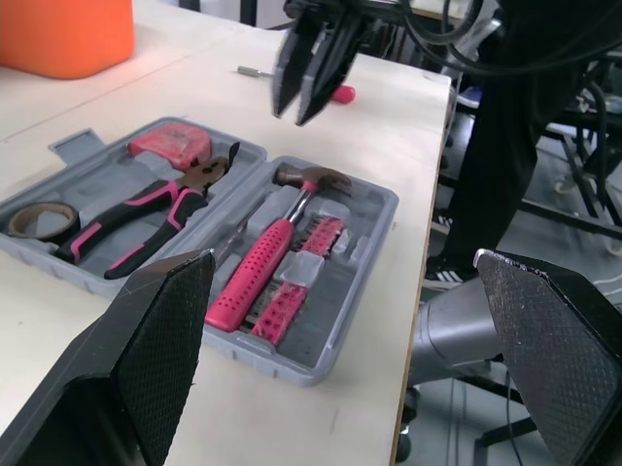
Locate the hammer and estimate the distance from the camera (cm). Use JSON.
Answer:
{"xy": [267, 263], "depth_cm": 25.4}

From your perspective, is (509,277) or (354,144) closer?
(509,277)

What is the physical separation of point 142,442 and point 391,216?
0.276 meters

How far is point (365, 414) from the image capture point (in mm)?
207

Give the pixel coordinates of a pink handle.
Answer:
(339, 94)

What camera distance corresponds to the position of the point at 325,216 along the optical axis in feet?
1.003

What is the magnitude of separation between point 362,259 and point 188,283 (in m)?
0.200

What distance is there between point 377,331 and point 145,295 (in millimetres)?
201

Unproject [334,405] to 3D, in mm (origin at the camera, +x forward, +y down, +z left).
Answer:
(208, 94, -12)

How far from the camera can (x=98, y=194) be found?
0.964ft

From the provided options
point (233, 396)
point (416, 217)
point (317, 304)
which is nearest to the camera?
point (233, 396)

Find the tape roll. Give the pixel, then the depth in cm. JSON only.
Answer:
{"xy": [39, 218], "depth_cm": 26.4}

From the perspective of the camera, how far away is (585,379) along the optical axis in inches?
2.50

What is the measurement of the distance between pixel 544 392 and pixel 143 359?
0.074 m

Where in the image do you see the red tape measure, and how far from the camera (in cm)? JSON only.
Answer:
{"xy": [170, 145], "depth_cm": 33.9}

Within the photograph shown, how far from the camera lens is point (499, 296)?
9.3cm

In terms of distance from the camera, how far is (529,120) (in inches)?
36.73

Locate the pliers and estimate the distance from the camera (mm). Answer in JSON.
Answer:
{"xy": [147, 208], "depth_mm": 283}

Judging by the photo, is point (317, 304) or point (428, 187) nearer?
point (317, 304)

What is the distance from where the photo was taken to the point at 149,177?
31.5 cm

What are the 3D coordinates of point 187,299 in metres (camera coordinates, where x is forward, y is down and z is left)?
(0.082, 0.015, 0.027)

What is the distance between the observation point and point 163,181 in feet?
0.993
